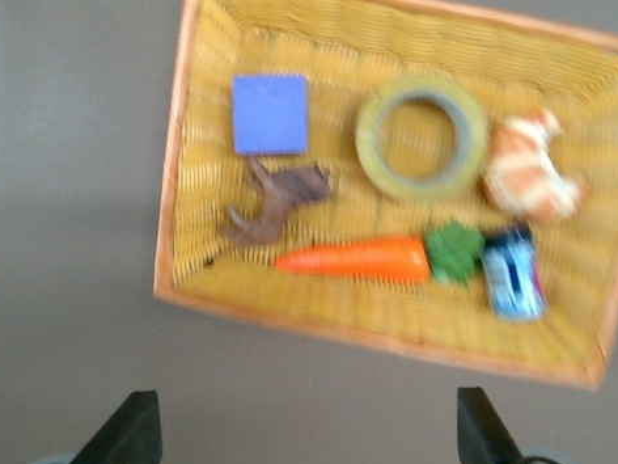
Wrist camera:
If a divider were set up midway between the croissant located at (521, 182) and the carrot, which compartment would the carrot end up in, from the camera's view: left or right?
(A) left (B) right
(A)

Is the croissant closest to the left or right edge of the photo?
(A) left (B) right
(B)

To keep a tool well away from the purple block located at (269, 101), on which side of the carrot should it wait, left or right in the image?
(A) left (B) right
(B)

